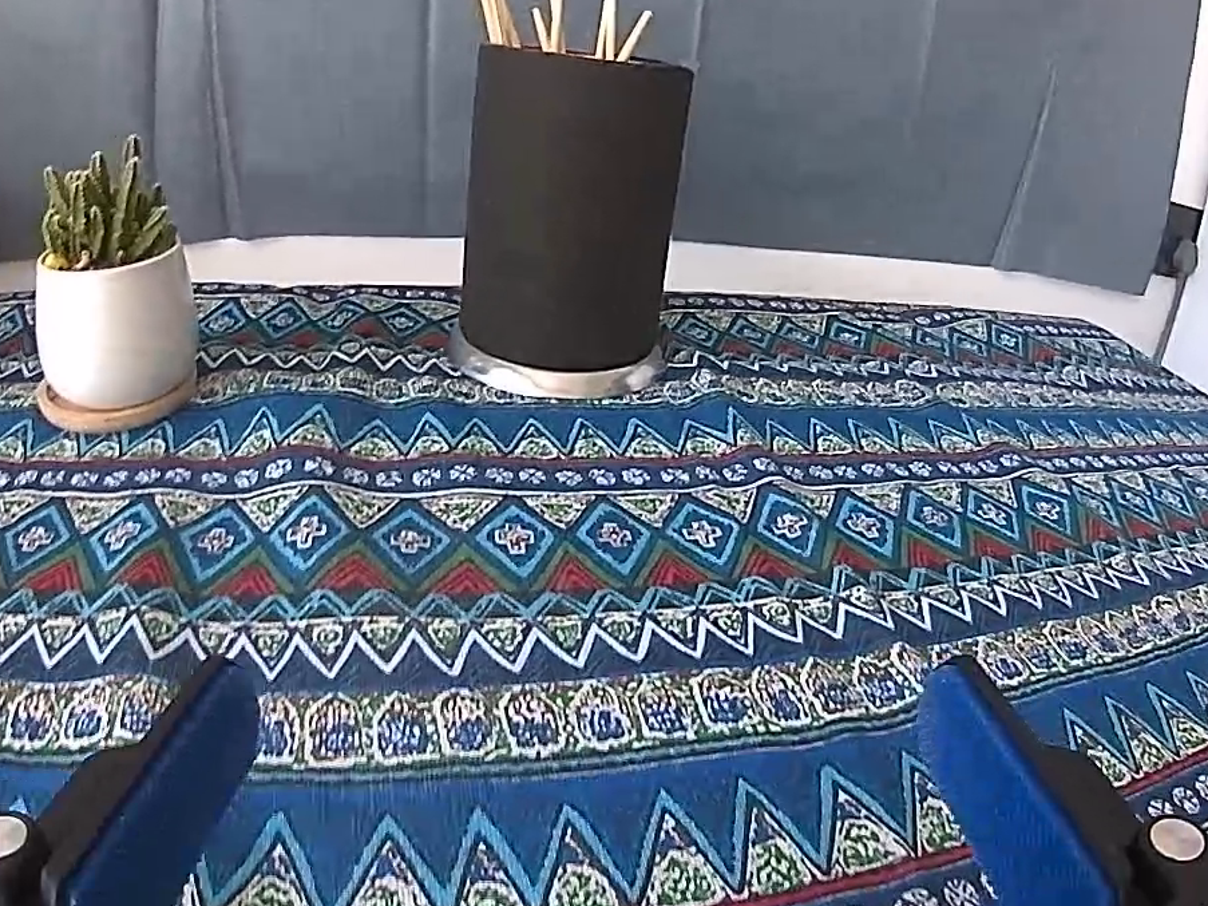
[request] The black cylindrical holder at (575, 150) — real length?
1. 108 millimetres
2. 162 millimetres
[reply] 2.
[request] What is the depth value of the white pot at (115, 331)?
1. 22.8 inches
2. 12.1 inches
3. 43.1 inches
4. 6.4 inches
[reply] 2.
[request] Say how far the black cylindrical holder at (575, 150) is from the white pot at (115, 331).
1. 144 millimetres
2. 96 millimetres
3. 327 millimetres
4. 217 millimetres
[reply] 4.
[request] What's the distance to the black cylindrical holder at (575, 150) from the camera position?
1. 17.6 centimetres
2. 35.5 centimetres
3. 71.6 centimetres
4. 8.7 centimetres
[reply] 2.
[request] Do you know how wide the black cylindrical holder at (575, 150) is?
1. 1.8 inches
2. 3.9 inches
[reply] 2.
